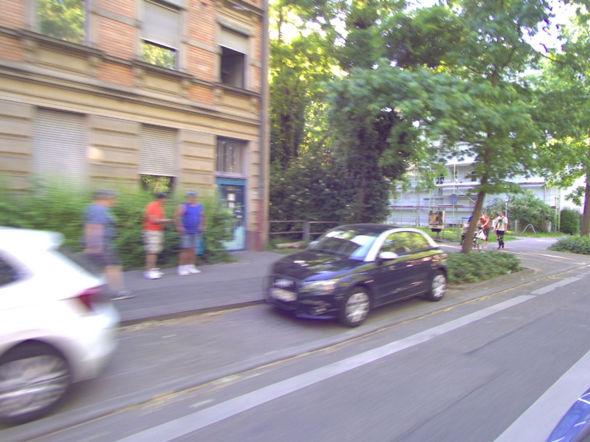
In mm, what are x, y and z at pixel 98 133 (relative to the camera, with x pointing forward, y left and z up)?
(9081, 4871, 2104)

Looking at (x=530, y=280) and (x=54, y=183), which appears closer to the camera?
(x=54, y=183)

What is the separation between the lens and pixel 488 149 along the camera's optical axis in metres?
10.4

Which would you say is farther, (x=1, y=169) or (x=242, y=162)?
(x=242, y=162)

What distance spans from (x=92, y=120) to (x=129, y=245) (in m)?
3.25

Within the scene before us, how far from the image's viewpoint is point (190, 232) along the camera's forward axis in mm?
8095

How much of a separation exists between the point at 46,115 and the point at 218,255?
516 centimetres

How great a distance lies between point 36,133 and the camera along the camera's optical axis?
27.8 ft

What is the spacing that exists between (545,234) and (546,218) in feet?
10.4

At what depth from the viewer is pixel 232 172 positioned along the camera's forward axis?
11893mm

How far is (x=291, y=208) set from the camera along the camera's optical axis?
15.9 m

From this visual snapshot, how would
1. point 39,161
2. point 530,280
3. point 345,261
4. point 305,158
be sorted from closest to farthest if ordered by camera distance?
point 345,261
point 39,161
point 530,280
point 305,158

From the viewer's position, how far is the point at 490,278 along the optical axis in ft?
29.3

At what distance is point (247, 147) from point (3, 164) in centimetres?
670

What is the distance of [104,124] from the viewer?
30.0ft

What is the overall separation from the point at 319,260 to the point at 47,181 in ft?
18.0

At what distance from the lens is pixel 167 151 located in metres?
10.4

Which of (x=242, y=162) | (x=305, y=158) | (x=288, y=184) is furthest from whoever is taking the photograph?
(x=288, y=184)

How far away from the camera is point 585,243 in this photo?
16714mm

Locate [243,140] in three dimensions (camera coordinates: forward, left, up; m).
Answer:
(12.08, 1.69, 2.56)

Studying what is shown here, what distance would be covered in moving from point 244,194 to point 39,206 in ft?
19.5

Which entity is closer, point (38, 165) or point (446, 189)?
point (38, 165)

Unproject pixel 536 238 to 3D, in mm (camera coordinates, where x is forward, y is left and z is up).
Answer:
(23230, -15270, -1072)
